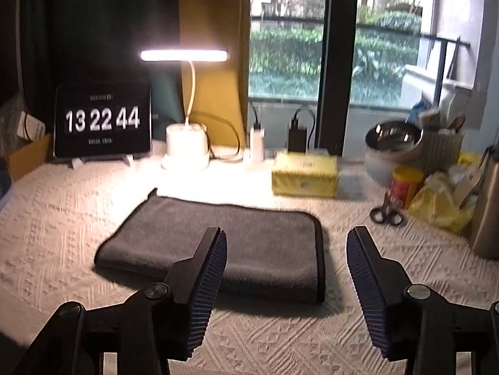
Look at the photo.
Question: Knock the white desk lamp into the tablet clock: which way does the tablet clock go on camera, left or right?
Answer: left

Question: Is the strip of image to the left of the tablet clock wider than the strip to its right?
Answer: no

